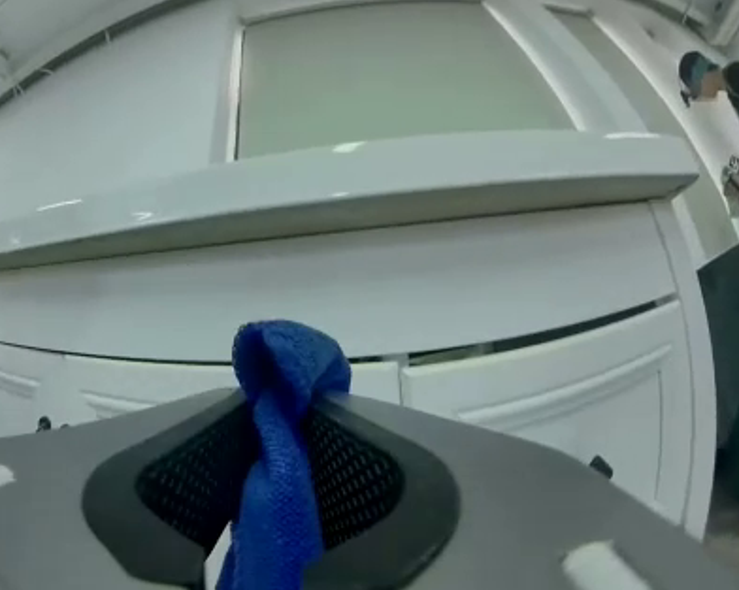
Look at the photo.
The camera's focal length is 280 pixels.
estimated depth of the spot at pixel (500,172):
0.189 m
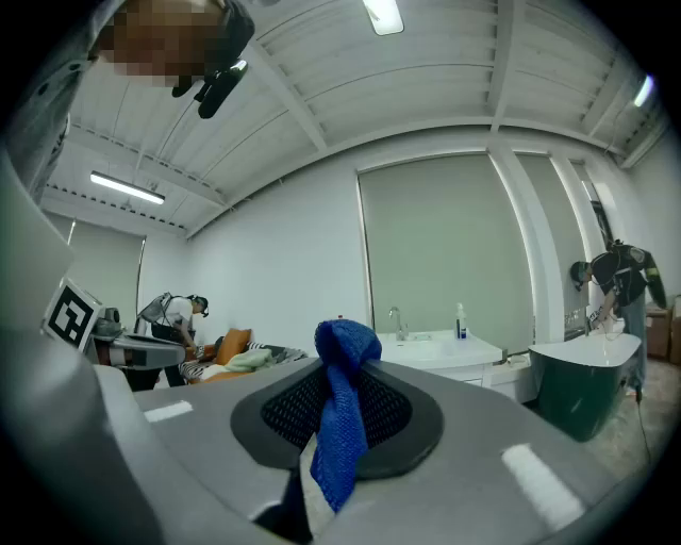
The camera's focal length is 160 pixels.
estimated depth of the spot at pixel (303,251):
1.635 m
